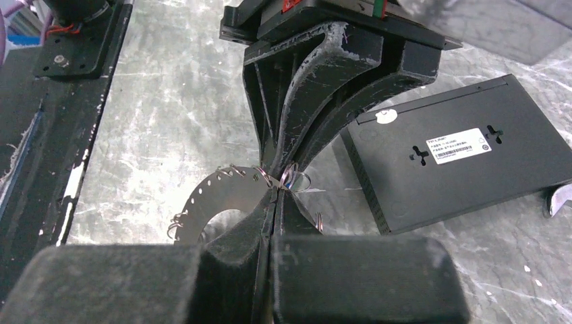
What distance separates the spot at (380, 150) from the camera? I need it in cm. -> around 23.2 cm
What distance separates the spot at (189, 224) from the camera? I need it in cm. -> around 21.7 cm
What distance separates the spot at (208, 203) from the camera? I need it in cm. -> around 20.2 cm
